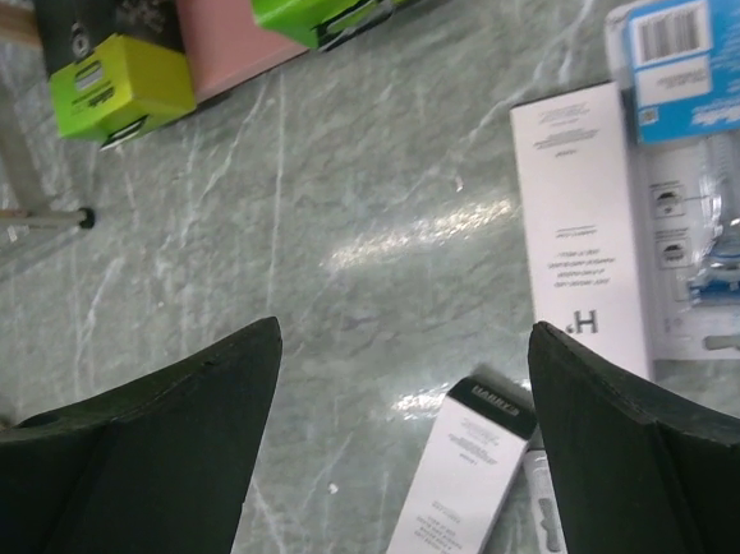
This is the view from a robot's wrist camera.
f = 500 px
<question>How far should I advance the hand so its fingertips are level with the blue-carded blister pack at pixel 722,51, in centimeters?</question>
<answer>Around 15 centimeters to go.</answer>
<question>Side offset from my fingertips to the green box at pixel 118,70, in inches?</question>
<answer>8 inches left.</answer>
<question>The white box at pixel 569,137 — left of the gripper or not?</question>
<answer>no</answer>
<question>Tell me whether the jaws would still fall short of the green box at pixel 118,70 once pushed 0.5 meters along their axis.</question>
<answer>no</answer>
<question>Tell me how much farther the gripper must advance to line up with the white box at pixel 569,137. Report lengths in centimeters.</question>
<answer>Estimated 14 centimeters.</answer>
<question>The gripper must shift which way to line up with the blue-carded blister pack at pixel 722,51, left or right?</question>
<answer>Hmm, right.</answer>
